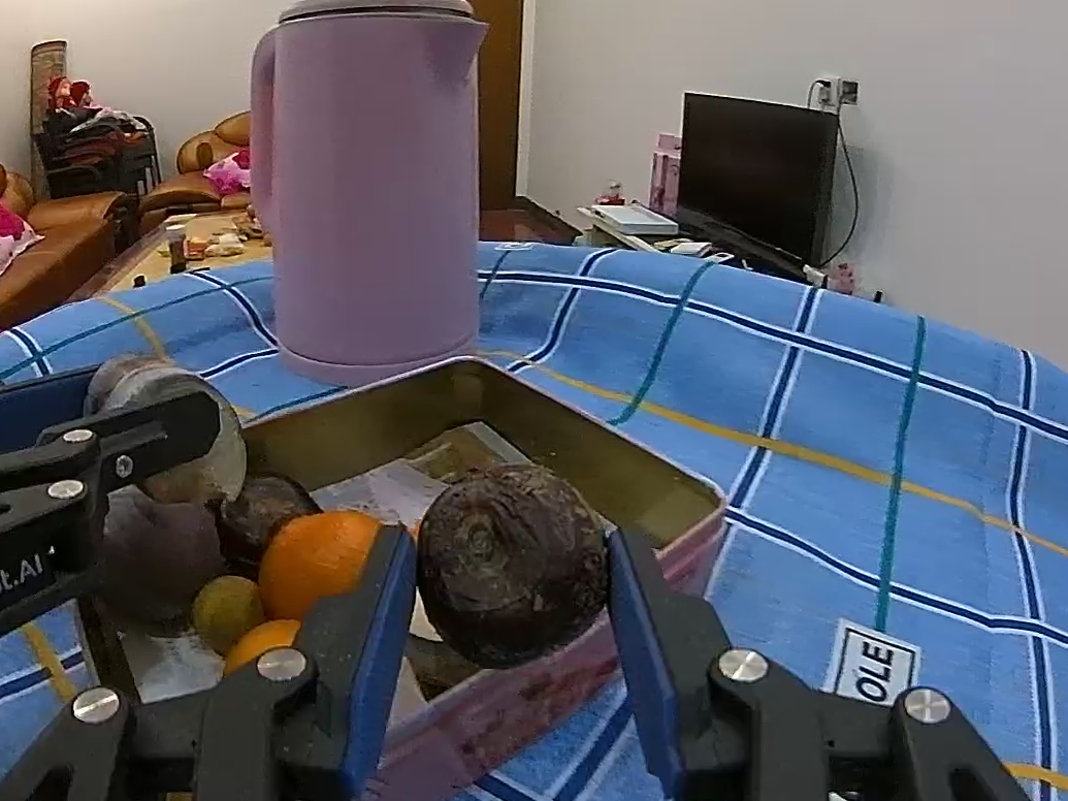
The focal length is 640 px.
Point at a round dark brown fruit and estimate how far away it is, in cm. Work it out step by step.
Location: (512, 556)
Edges: (487, 469), (534, 658)
Size in pixels = √((534 - 487)² + (658 - 469)²) = 195 px
True size ≈ 3.8 cm
Depth = focal length × true size / size in pixels = 640 × 3.8 / 195 = 12.5 cm
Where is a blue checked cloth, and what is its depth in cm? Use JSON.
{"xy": [925, 459], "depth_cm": 29.1}
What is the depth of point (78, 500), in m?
0.089
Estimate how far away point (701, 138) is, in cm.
202.8
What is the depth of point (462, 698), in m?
0.134
